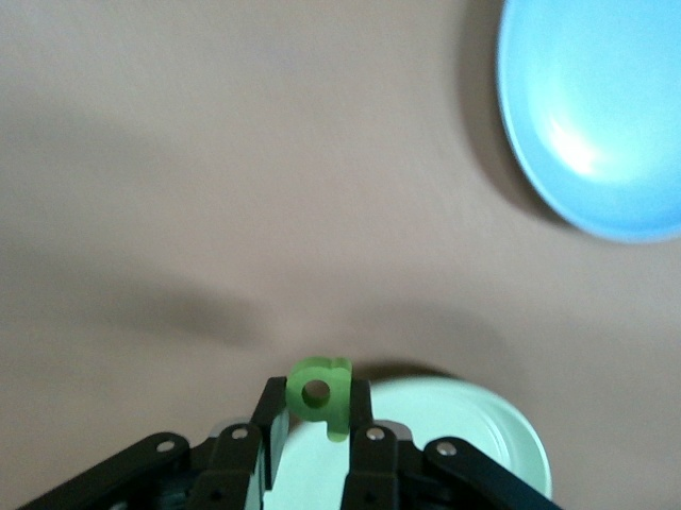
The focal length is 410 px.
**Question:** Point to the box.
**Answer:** Not in the image

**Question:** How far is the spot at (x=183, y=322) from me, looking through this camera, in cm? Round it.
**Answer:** 22 centimeters

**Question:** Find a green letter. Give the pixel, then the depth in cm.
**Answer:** (x=319, y=391), 16 centimeters

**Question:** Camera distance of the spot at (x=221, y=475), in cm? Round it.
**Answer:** 9 centimeters

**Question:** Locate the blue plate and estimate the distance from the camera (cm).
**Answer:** (x=607, y=107), 23 centimeters

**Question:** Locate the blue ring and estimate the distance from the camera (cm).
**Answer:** Blue ring not found

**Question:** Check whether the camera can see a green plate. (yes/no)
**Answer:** Yes

